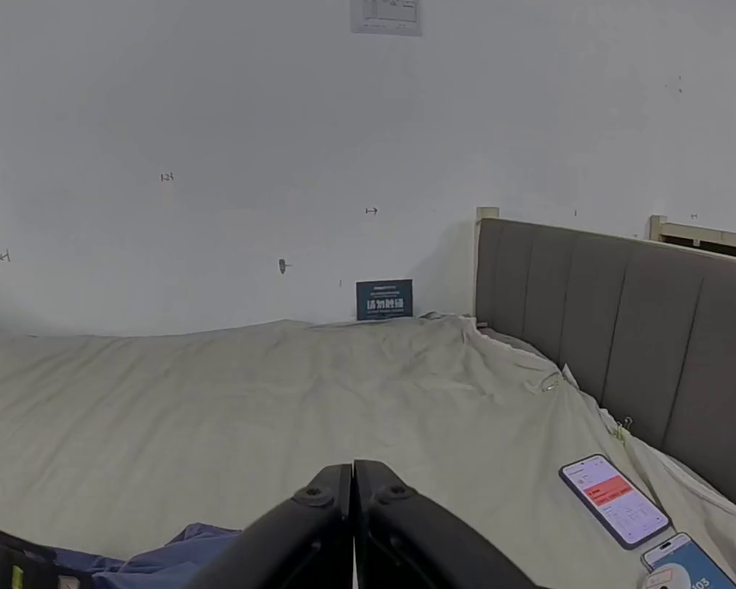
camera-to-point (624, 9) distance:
1179 mm
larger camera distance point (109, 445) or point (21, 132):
Point (21, 132)
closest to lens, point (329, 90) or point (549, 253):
Point (549, 253)
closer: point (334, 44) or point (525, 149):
Point (334, 44)
